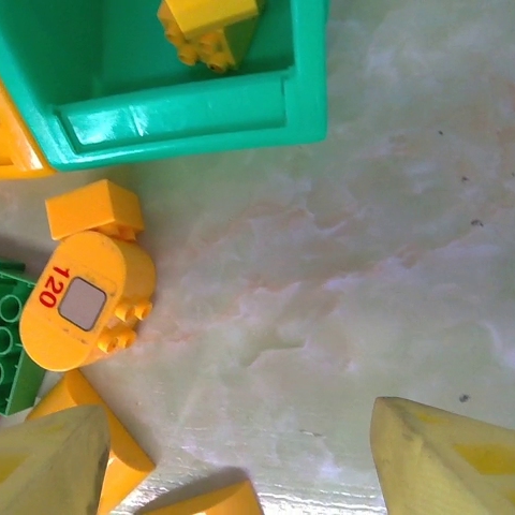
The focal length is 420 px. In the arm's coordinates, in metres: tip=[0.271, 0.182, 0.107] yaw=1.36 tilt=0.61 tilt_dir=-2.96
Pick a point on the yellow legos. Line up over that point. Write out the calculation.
Yellow legos: at (90, 302)
Spot straight below the gripper: (294, 364)
Error right in the image ≈ -0.081 m
Error up in the image ≈ 0.029 m
Image right, in the arm's axes = (cos(yaw), sin(yaw)) = (cos(1.36), sin(1.36)) = (0.209, 0.978)
Image up, in the arm's axes = (-sin(yaw), cos(yaw)) = (-0.978, 0.209)
Move = error right × image right + error up × image up = -0.081 × (0.209, 0.978) + 0.029 × (-0.978, 0.209) = (-0.045, -0.073) m
Goal = tip + move = (0.271, 0.182) + (-0.045, -0.073) = (0.226, 0.109) m
Distance to move = √((-0.045)² + (-0.073)²) = 0.086 m
Already lined up (within 0.02 m)? 0.086 ≥ 0.02, so no
